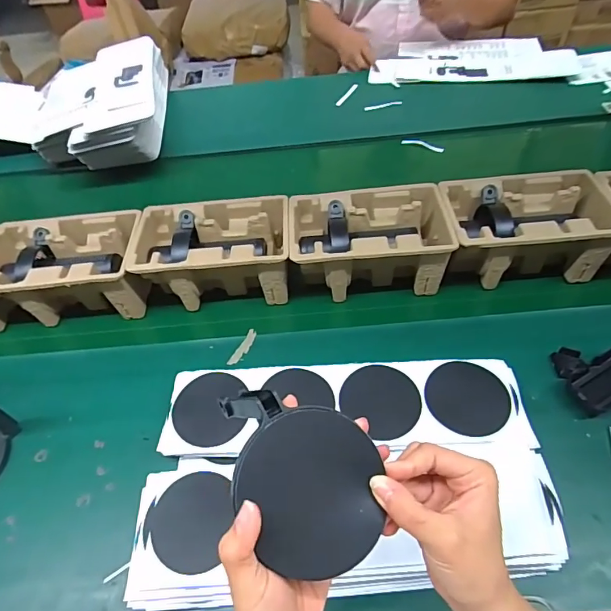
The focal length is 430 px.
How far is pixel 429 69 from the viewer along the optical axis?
112.9cm

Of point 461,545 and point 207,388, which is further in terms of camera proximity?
point 207,388

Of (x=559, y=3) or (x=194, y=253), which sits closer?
(x=194, y=253)

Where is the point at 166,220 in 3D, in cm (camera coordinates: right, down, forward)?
(-21.6, -13.2, 67.7)

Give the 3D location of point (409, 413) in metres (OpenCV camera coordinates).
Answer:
(0.120, 0.125, 0.502)

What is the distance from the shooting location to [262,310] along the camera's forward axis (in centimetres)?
68.3

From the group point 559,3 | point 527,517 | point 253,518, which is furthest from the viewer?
point 559,3

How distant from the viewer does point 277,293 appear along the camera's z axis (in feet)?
2.13

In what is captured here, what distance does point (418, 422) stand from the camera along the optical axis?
1.636 ft

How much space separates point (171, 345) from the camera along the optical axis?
24.61 inches

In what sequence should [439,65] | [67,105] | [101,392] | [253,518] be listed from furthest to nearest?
[439,65], [67,105], [101,392], [253,518]

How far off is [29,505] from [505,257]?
67.8 cm

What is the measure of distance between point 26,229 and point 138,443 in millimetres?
393

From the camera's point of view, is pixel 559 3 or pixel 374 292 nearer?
pixel 374 292

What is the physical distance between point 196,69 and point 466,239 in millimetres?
2239

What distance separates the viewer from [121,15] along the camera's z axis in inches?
75.70

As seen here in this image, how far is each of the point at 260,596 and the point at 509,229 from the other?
0.54 m

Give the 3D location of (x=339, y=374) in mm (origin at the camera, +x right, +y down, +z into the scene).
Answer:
(42, 84, 531)

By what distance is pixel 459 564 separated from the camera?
256 millimetres

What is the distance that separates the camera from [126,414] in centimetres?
57.1

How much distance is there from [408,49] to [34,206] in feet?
4.43

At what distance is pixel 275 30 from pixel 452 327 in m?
2.19

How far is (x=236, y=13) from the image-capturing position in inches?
86.68
